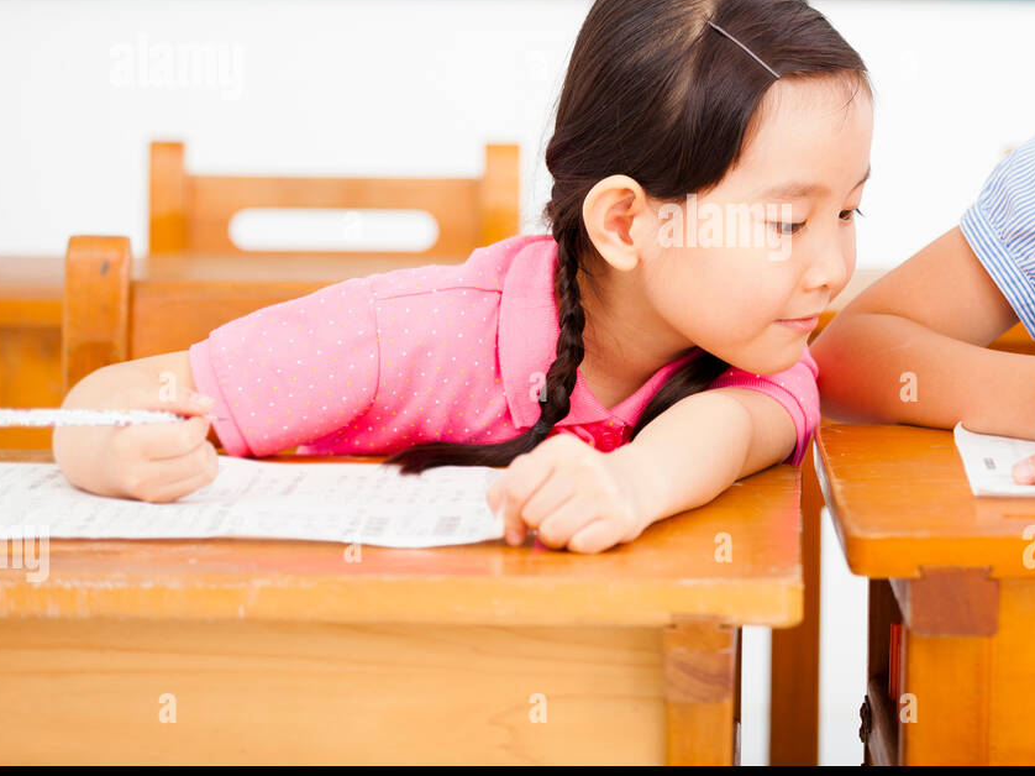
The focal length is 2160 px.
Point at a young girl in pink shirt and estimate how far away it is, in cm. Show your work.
Pixel: (581, 298)
Edges: (93, 491), (870, 118)
Size in pixels = √((870 − 93)² + (491 − 118)²) = 862 px
Physical size ≈ 56.5 cm
Depth = focal length × physical size ÷ size in pixels = 2160 × 56.5 ÷ 862 = 141.6 cm
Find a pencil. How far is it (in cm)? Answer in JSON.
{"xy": [77, 417], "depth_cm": 120.1}
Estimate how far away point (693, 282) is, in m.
1.387
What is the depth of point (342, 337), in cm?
141.1
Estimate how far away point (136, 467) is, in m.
1.204
